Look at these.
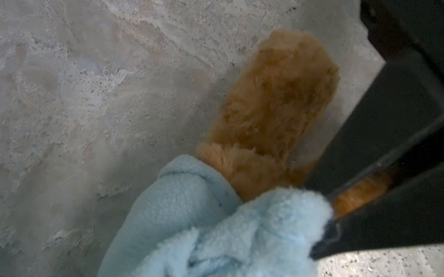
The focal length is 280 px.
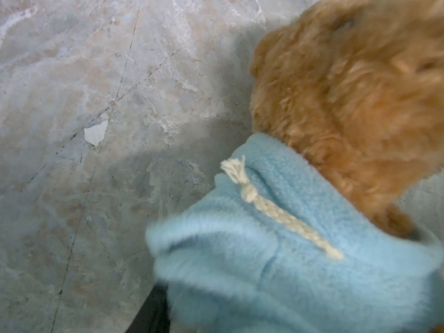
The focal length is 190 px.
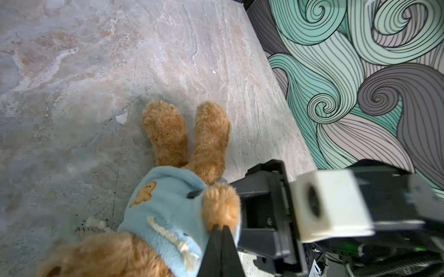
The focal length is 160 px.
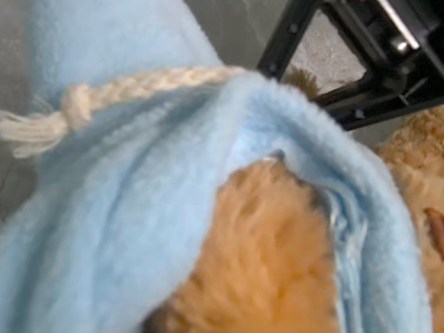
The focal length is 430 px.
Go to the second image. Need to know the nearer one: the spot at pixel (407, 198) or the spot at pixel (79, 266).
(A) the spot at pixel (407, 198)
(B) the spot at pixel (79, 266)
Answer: B
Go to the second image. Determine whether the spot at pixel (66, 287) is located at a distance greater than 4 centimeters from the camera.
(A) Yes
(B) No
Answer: A
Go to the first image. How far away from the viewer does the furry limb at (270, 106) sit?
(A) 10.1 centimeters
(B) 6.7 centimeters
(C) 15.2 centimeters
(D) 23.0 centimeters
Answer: C
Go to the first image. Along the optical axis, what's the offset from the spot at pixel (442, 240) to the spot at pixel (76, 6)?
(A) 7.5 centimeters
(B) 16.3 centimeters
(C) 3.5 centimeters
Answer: B
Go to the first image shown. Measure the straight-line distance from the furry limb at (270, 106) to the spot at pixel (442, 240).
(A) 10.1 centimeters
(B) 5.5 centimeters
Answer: A
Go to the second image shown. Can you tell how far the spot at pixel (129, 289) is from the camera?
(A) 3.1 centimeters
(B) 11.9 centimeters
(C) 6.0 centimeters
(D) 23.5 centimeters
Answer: B
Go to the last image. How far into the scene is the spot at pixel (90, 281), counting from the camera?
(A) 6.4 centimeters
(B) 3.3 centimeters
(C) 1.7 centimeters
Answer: A
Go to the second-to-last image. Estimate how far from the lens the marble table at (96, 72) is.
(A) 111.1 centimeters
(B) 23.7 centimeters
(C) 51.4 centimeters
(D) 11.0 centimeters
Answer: B
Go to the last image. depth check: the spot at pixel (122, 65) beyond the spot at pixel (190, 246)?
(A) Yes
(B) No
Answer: A
